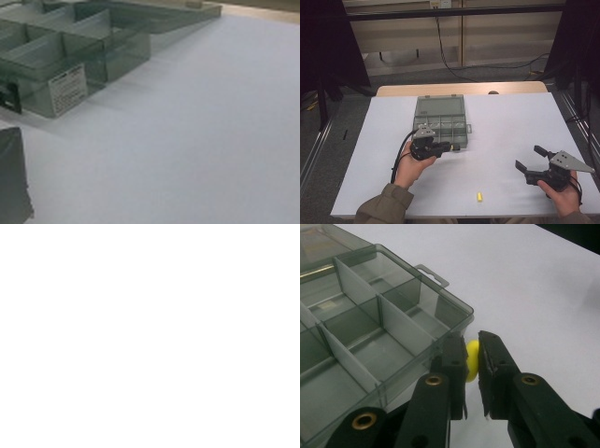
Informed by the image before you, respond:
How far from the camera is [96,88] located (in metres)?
0.313

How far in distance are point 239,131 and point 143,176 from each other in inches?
2.90

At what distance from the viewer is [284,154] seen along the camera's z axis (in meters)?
0.230

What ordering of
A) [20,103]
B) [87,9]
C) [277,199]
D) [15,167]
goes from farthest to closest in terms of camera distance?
[87,9]
[20,103]
[277,199]
[15,167]

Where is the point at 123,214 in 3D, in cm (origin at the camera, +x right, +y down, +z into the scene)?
(-1.4, 5.2, 19.9)

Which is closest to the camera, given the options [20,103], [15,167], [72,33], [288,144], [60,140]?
[15,167]

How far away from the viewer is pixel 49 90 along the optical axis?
26.9 cm

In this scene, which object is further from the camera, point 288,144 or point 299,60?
point 299,60

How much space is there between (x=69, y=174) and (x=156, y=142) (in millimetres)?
59

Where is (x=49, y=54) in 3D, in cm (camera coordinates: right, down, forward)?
(-8.2, -4.7, 32.2)

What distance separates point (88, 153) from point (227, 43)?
20.2cm

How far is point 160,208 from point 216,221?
0.029m

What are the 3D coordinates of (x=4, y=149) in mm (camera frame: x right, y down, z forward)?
(-31, 8, 84)

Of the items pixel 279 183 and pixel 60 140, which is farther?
pixel 60 140

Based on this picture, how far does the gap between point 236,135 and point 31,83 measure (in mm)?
143

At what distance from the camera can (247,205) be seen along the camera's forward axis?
0.197 metres

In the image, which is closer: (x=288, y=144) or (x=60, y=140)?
(x=288, y=144)

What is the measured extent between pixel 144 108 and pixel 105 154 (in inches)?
2.38

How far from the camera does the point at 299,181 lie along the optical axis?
8.27 inches

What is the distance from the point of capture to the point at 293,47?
0.364 meters

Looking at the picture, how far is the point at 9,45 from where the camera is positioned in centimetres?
34.8

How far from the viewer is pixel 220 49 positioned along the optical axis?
0.374m

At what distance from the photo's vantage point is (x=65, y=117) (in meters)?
0.287
